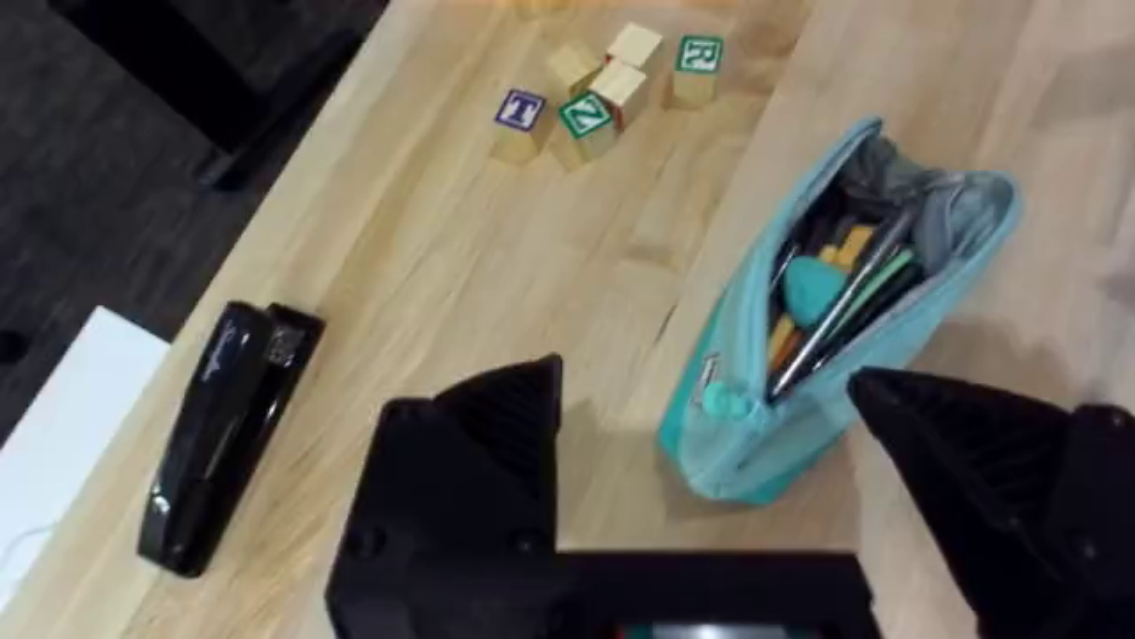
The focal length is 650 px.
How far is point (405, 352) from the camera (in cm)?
44.2
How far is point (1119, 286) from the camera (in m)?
0.39
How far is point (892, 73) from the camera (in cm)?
44.6
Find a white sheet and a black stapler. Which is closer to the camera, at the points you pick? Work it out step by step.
White sheet: pixel (62, 418), depth ≈ 77.2 cm
Black stapler: pixel (222, 432), depth ≈ 40.5 cm
Depths: 40.5 < 77.2
Closer to the camera: black stapler
